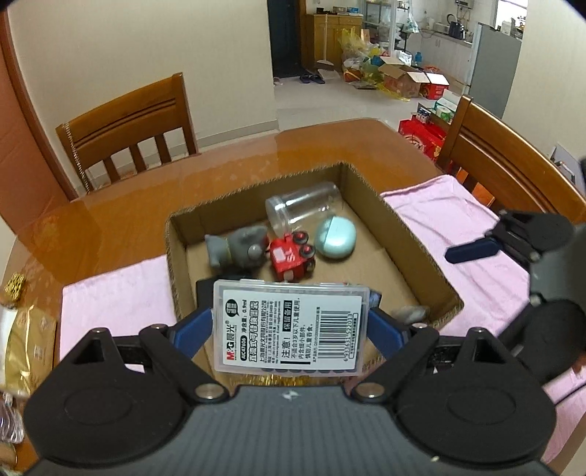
Prompt: If this photo were cropped to just its left half, would most of the cardboard box located at column 389, row 260 survive the crop?
(A) yes
(B) no
Response: (B) no

Prompt: A puck slides from the cardboard box located at column 389, row 260 horizontally toward the right border of the image. Will it go over the image's central vertical line?
(A) no
(B) yes
Response: (A) no

